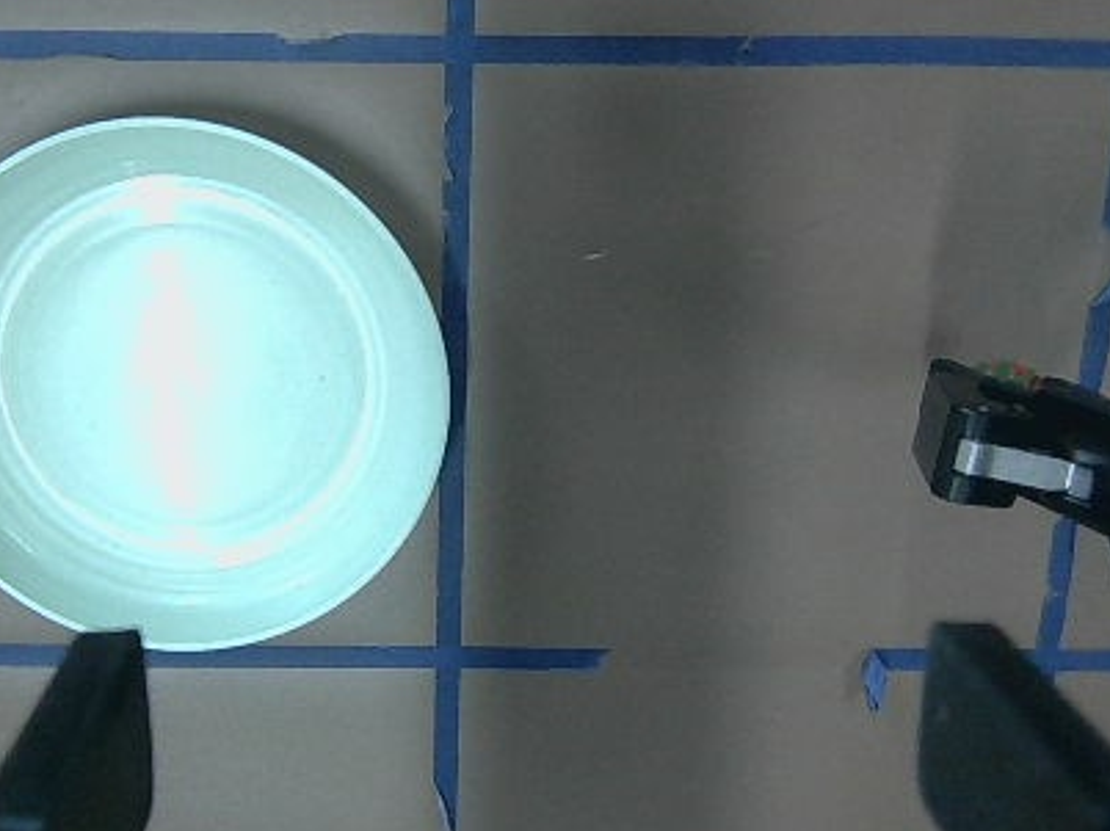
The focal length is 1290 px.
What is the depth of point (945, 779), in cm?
13.9
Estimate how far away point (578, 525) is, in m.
0.50
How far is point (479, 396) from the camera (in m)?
0.48
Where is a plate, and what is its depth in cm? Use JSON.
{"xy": [169, 368], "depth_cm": 47.4}
